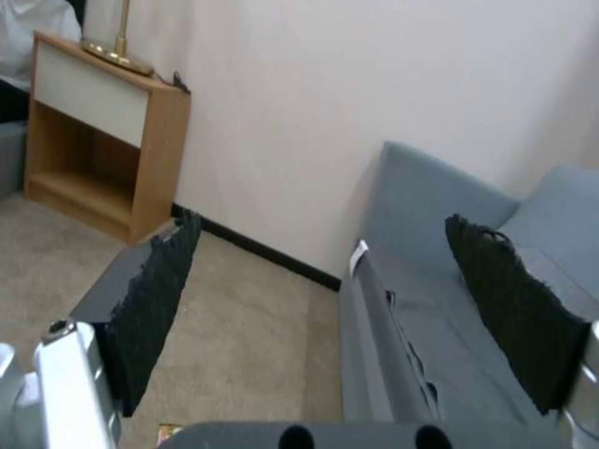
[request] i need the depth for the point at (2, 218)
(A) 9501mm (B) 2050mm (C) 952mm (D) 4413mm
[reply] (C)
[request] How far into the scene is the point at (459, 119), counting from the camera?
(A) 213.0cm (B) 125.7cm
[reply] (B)
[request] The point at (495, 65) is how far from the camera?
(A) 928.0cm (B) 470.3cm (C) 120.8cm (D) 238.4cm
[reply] (C)
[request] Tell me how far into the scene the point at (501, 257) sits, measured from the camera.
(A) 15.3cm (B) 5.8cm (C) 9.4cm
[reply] (C)
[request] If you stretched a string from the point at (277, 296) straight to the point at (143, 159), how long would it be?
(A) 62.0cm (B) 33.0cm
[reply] (A)
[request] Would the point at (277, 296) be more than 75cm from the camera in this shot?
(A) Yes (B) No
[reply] (A)
